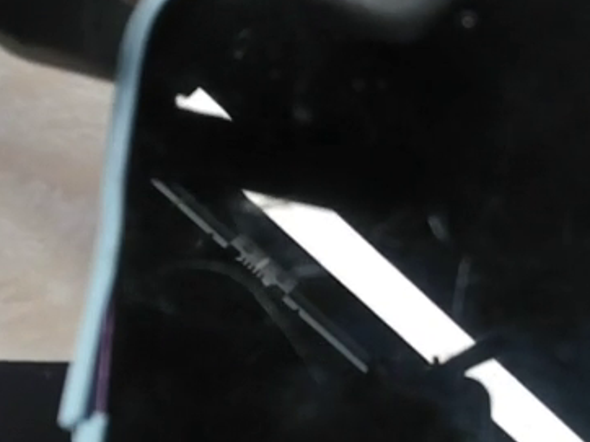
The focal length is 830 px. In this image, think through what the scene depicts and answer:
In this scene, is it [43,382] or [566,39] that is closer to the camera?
[566,39]

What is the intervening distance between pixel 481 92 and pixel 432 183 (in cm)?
1.3

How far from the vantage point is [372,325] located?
0.301 feet

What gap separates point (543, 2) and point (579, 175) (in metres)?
0.023

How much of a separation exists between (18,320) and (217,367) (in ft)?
0.997

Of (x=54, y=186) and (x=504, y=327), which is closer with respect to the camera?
(x=504, y=327)

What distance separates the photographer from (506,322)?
9.0 centimetres

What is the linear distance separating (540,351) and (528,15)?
0.042m

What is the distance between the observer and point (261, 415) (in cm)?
9.0

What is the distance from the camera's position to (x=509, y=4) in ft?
0.330

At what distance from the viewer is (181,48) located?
10.3 centimetres

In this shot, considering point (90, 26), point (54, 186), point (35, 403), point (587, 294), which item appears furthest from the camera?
point (54, 186)

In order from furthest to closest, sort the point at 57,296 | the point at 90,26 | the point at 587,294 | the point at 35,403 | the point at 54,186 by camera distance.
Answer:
the point at 54,186
the point at 57,296
the point at 35,403
the point at 90,26
the point at 587,294

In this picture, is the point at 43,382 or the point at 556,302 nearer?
the point at 556,302

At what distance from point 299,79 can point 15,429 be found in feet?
0.849

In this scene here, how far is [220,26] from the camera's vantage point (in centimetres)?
10.3

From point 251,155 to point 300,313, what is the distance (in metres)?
0.020

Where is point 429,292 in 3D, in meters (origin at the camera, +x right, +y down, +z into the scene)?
(0.015, 0.008, 0.092)

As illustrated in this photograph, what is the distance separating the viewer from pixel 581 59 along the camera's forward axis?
3.85 inches

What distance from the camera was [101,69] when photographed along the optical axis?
5.26 inches

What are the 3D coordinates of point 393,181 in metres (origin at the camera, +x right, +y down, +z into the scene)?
(0.011, -0.005, 0.096)

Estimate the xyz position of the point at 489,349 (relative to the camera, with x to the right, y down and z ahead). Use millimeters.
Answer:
(22, 14, 90)

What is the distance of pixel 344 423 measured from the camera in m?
0.089
